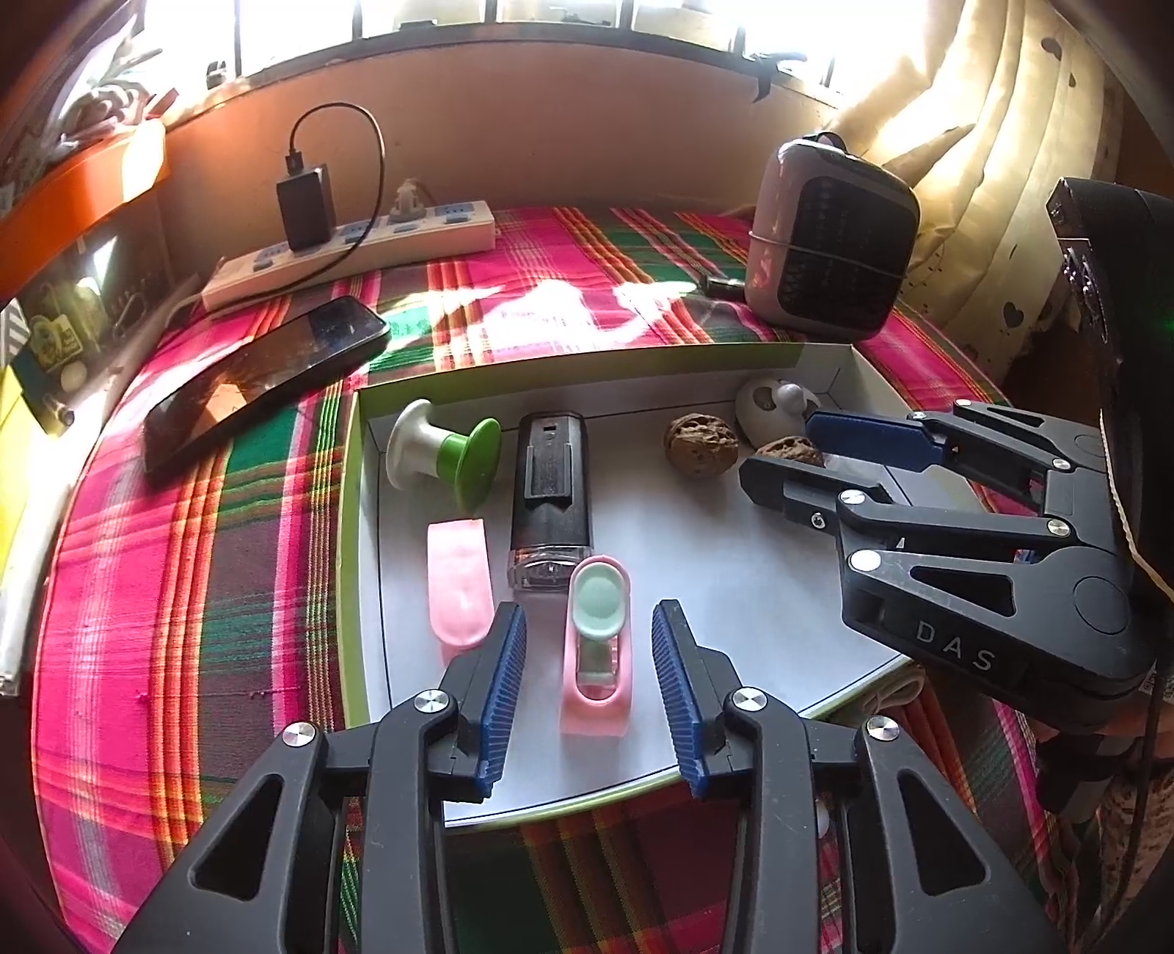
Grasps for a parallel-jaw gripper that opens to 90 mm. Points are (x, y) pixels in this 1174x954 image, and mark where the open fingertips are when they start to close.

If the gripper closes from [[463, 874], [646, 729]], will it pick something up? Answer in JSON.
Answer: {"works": false, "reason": "slips"}

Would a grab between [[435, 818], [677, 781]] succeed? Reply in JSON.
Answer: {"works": true}

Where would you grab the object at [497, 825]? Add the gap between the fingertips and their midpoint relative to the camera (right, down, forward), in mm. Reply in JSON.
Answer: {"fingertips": [[544, 763], [571, 850]], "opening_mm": 26, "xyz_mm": [-8, 81, 99]}

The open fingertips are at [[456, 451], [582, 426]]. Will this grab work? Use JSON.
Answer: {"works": false, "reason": "off_balance"}

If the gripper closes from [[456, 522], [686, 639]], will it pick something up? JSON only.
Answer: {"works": false, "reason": "blocked"}

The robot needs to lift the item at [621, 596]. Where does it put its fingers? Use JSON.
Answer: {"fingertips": [[474, 575], [632, 557]]}

